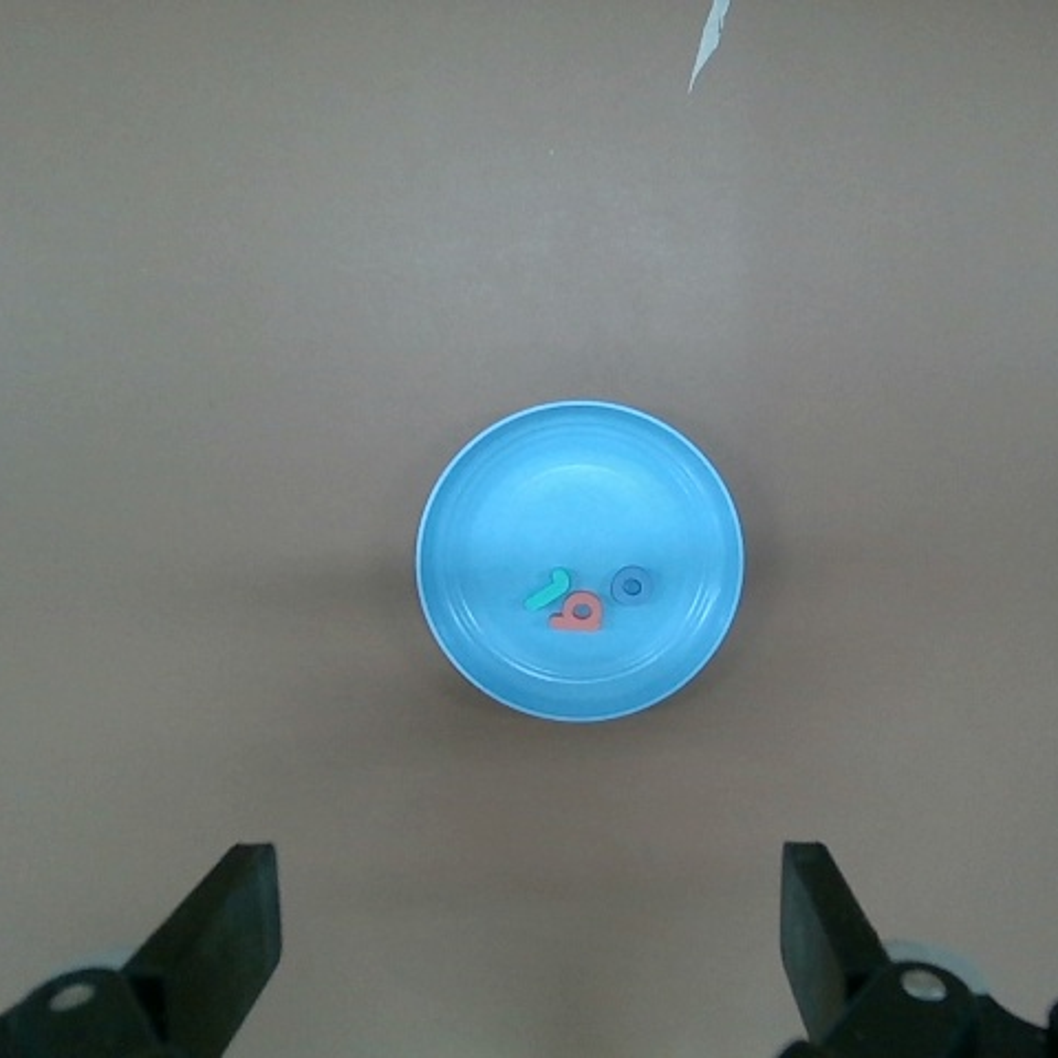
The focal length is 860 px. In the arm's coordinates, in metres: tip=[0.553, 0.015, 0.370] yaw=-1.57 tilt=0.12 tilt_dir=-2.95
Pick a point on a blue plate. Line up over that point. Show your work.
Blue plate: at (583, 530)
Spot straight below the gripper: (556, 519)
Error right in the picture ≈ 0.016 m
Error up in the picture ≈ -0.007 m
Picture right, in the arm's axes = (cos(yaw), sin(yaw)) = (cos(-1.57), sin(-1.57)) = (0.001, -1.000)
Picture up, in the arm's axes = (-sin(yaw), cos(yaw)) = (1.000, 0.001)
Move = error right × picture right + error up × picture up = 0.016 × (0.001, -1.000) + (-0.007) × (1.000, 0.001) = (-0.007, -0.016) m
Goal = tip + move = (0.553, 0.015) + (-0.007, -0.016) = (0.546, -0.001) m
Distance to move = √((-0.007)² + (-0.016)²) = 0.017 m
Lined up before moving (within 0.02 m)? 0.017 < 0.02, so yes
